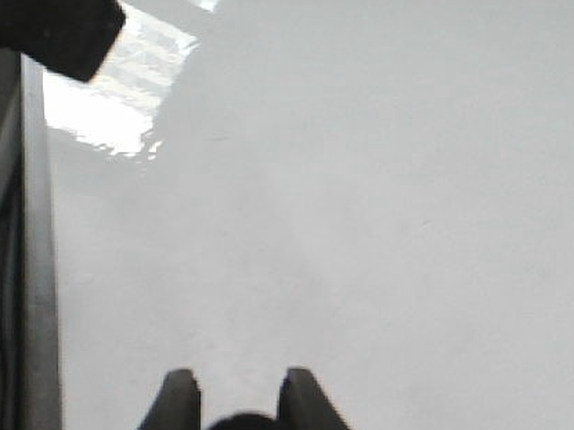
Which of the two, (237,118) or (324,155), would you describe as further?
(237,118)

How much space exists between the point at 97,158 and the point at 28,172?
0.050 m

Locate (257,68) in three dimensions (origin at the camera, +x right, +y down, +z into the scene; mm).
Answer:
(-23, -116, 540)

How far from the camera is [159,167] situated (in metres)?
0.467

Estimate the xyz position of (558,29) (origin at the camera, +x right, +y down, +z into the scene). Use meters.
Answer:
(0.181, -0.124, 0.476)

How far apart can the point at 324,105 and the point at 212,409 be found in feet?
0.802

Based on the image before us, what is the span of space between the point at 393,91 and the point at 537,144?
110 millimetres

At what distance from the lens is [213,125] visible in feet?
1.617

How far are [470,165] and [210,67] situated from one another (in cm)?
25.2

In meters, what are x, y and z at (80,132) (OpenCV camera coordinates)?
(-0.162, -0.065, 0.527)

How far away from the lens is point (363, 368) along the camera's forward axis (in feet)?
1.016

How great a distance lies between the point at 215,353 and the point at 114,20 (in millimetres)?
180

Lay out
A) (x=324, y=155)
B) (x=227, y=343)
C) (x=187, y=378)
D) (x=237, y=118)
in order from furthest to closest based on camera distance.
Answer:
(x=237, y=118)
(x=324, y=155)
(x=227, y=343)
(x=187, y=378)

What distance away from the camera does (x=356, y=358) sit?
315 mm

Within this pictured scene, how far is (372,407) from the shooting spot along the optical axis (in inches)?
11.58

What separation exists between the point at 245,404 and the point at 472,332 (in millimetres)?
108

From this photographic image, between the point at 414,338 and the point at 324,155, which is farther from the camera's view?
the point at 324,155

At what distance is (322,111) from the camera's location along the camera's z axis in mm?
474

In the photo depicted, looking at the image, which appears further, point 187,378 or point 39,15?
point 39,15

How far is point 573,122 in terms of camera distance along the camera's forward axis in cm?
40.2

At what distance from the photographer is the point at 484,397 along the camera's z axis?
0.946 feet

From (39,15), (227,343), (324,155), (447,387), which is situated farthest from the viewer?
(324,155)

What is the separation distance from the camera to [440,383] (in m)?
0.297
